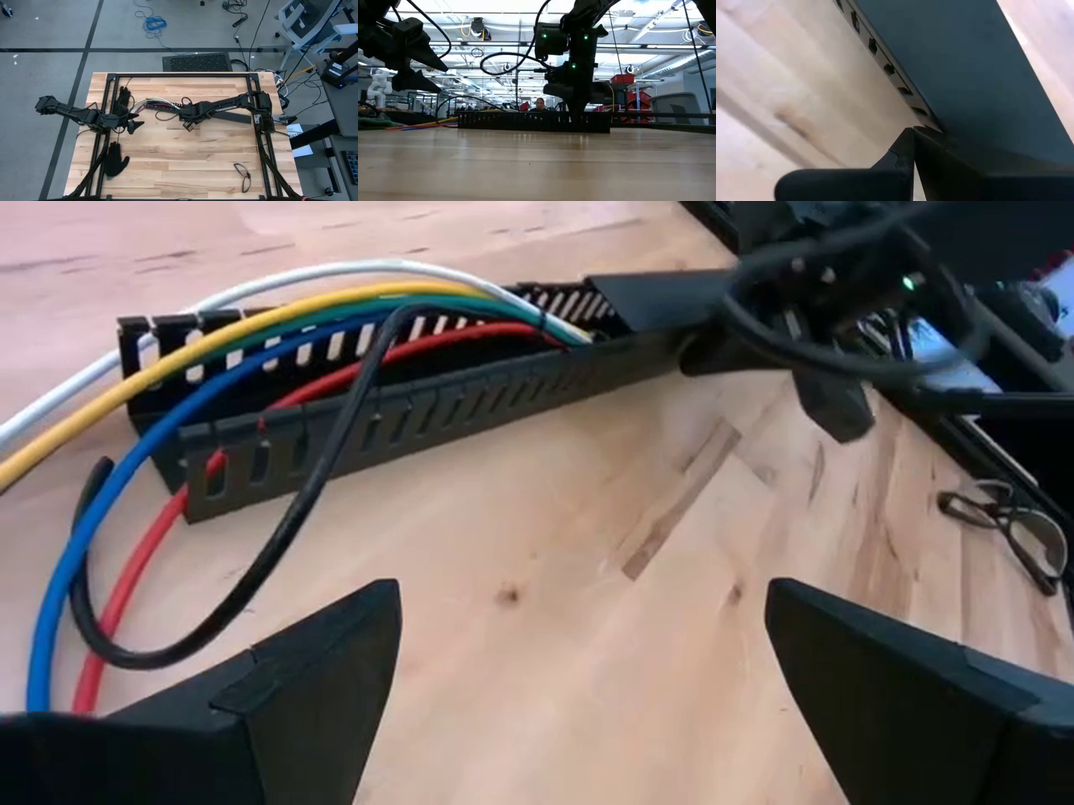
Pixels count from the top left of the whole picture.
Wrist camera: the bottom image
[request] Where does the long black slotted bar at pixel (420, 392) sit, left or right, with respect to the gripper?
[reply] Left, as far as I can tell.
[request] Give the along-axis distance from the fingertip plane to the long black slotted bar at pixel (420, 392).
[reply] Around 11.2 cm to go.
